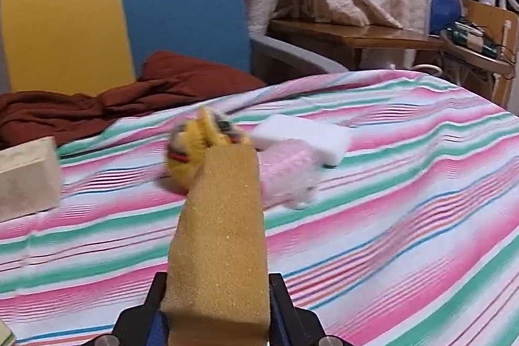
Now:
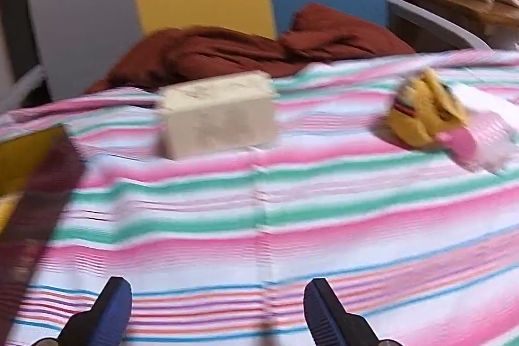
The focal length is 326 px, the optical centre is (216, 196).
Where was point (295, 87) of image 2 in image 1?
[97, 146]
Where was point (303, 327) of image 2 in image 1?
out of view
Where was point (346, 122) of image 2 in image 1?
[134, 176]
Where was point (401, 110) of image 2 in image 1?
[174, 157]
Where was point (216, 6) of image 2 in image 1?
[78, 61]
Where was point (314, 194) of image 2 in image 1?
[72, 255]
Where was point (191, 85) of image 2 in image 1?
out of view
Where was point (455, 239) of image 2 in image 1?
hidden
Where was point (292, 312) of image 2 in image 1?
out of view
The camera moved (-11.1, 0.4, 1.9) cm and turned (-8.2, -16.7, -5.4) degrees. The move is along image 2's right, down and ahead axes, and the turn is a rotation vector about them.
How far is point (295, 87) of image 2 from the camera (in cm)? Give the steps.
In image 1: (97, 146)
Lens distortion: too large to triangulate
Depth by eye ≈ 34.6 cm
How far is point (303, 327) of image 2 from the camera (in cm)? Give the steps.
In image 1: out of view, so can't triangulate
Depth by eye ≈ 15.8 cm
